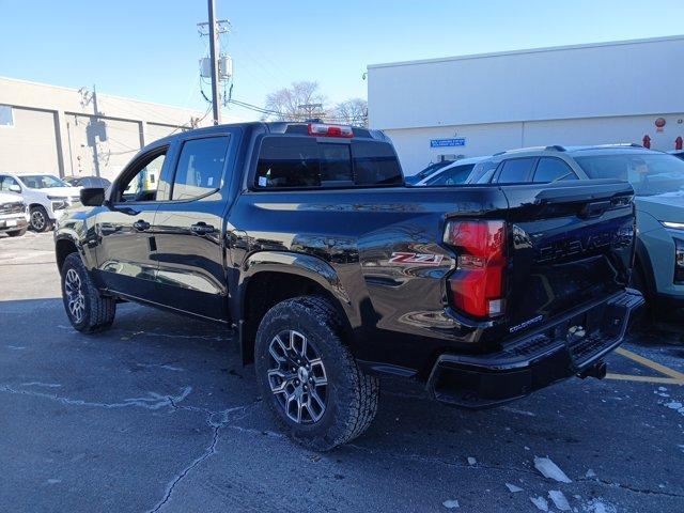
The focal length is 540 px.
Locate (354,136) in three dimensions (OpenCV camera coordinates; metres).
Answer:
(0.10, -0.99, 4.48)

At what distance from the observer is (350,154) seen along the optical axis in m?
4.44

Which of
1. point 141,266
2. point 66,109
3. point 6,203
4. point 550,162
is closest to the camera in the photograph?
point 141,266

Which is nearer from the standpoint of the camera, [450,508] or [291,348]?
[450,508]

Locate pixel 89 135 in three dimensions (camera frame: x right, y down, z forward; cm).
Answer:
(-1878, -901, 4047)

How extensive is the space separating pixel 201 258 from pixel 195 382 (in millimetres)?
1176

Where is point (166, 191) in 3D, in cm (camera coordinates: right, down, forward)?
(-144, -53, 446)

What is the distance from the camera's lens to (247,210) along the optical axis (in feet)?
11.7

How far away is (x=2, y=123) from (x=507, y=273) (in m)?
39.2

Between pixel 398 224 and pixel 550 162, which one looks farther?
pixel 550 162

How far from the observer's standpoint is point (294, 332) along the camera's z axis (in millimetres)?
3299

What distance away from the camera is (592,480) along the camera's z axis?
297 cm

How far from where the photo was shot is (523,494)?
2861mm

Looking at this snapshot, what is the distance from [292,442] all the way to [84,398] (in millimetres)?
1841

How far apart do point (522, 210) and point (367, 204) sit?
0.78 meters

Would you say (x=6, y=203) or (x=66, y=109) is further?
(x=66, y=109)

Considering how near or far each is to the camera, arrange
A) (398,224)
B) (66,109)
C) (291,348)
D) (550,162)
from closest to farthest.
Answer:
(398,224) < (291,348) < (550,162) < (66,109)

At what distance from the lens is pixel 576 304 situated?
306 cm

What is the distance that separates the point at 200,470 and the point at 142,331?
125 inches

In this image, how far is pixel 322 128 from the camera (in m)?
4.22

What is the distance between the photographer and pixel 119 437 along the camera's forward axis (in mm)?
3572

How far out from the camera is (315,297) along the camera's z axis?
10.9 ft

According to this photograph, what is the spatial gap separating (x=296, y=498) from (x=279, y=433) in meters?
0.76
